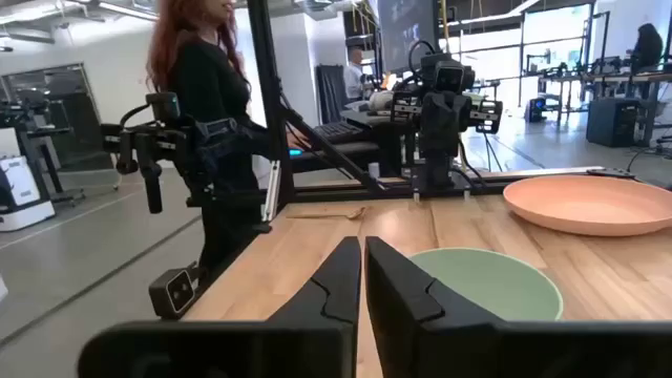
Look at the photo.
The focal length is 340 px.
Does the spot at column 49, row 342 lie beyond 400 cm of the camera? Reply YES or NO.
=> NO
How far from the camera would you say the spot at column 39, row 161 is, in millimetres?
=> around 3870 mm
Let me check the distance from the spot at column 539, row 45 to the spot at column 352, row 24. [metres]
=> around 2.907 m
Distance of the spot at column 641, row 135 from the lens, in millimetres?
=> around 4587 mm
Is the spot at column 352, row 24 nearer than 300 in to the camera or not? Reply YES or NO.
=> YES
